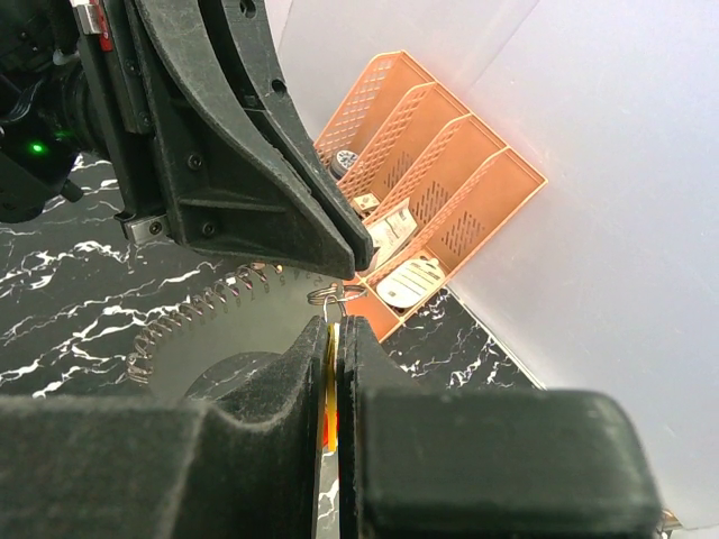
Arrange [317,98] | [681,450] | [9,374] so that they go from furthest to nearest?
[317,98], [681,450], [9,374]

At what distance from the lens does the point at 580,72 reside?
61.8cm

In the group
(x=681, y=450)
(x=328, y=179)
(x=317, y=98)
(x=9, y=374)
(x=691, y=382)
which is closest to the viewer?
(x=328, y=179)

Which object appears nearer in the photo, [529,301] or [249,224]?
[249,224]

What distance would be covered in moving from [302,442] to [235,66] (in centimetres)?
15.0

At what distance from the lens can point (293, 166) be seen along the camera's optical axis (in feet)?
0.56

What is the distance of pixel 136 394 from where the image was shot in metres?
0.51

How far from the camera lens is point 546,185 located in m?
0.70

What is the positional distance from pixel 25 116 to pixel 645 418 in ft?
2.88

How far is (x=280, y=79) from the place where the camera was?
7.24 inches

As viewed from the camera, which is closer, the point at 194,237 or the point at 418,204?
the point at 194,237

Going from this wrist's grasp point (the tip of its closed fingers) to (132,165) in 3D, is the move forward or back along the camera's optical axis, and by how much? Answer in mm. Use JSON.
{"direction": "forward", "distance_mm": 29}

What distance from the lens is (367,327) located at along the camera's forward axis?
0.432ft

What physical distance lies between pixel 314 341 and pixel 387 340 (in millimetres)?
608

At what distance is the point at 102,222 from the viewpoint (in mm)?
627

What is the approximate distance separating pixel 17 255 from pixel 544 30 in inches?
30.44

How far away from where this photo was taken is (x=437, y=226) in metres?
0.79

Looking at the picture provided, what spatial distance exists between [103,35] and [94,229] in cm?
54.3

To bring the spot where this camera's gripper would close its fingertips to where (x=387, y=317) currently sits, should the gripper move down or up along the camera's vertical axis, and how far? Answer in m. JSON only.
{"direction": "down", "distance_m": 0.047}

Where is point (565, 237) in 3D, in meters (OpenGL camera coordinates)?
(0.332, 0.059, -0.711)

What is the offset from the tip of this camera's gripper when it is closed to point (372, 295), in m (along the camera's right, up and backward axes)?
(0.026, -0.016, -0.502)

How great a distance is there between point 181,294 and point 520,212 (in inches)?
21.72

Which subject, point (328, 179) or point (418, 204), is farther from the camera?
point (418, 204)

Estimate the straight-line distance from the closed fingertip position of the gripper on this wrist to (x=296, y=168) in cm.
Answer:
6.3

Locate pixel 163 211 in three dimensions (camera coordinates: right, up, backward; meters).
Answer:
(-0.086, 0.027, -0.193)

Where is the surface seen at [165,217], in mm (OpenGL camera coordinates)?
(-85, 25, -192)

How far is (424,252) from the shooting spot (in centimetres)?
85.8
